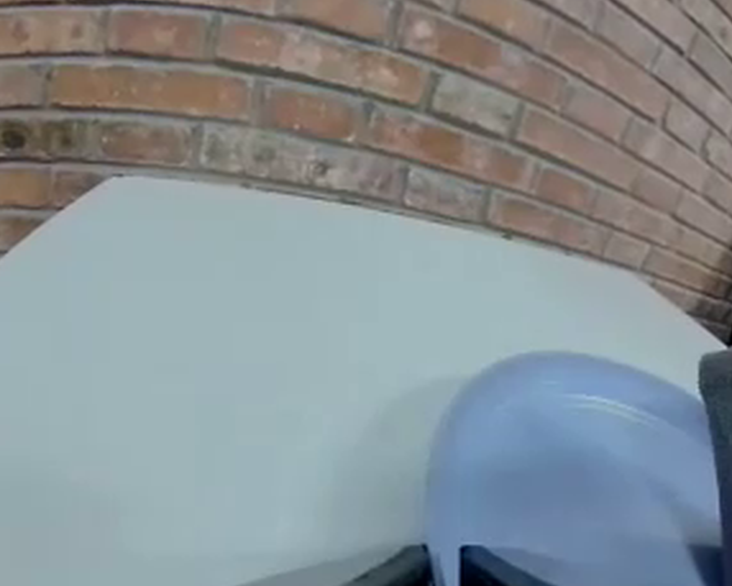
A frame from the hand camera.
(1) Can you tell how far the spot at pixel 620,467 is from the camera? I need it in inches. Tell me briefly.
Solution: The distance between the lens and the spot at pixel 620,467 is 6.0in.
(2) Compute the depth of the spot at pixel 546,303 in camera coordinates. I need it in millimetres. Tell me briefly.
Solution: The estimated depth of the spot at pixel 546,303 from the camera is 376mm.
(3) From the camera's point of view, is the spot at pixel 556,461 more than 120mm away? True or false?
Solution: True.
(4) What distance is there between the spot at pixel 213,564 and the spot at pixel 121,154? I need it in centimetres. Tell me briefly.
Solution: The Euclidean distance from the spot at pixel 213,564 to the spot at pixel 121,154 measures 46.6cm.
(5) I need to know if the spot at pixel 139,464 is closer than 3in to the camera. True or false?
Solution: False.
